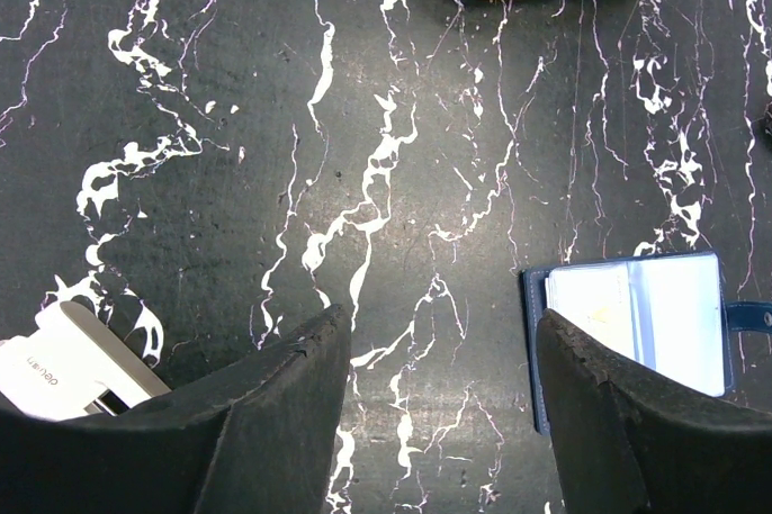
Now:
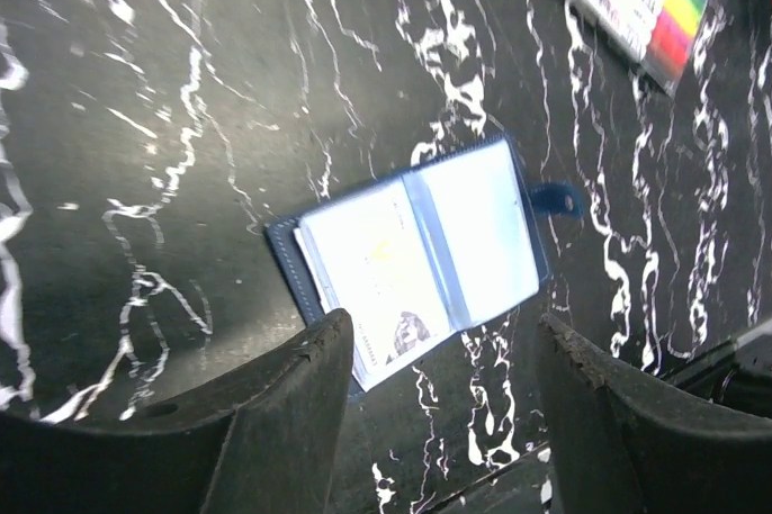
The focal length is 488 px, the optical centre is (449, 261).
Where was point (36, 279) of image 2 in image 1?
[378, 262]
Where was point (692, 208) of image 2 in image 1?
out of view
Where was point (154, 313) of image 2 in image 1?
[435, 310]
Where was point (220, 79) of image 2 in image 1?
[520, 162]
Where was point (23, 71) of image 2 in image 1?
[416, 135]
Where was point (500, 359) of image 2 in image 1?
hidden
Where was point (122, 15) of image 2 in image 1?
[477, 113]
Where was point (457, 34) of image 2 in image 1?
[688, 166]
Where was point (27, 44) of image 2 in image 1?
[424, 120]
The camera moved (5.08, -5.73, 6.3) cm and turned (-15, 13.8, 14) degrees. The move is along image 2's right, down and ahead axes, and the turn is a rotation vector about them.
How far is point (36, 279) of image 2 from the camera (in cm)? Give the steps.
Same point in image 1: (378, 262)
Lens distortion: small
Without the rotation = (378, 262) rotated by (15, -13.8, -14) degrees = (233, 162)
Parallax in x = 233 − 36 = 197 px
Pixels from centre = 233 − 449 = -216 px
Depth = (focal length × move right − pixels from centre × move ahead) ÷ parallax = (488 × 5.08 − (-216) × 6.3) ÷ 197 = (2479.04 − (-1360.8)) ÷ 197 = 3839.84 ÷ 197 = 19.5 cm
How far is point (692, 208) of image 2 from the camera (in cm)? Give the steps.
Same point in image 1: out of view, so can't triangulate
Depth ≈ 42.0 cm
